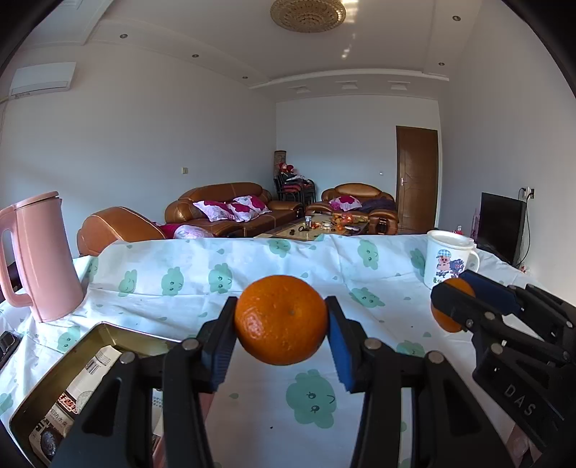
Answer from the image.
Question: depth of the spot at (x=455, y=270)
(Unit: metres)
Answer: The spot at (x=455, y=270) sits about 0.296 metres away.

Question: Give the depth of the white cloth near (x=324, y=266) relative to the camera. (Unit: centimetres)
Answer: I'd estimate 39.4 centimetres.

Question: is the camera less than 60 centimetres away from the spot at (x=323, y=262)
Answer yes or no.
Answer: yes

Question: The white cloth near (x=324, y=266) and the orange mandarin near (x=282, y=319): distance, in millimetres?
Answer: Roughly 312 millimetres.

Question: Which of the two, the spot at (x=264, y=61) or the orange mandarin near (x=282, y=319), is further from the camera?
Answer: the spot at (x=264, y=61)

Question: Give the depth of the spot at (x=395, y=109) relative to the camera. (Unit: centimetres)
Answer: Its depth is about 332.6 centimetres.

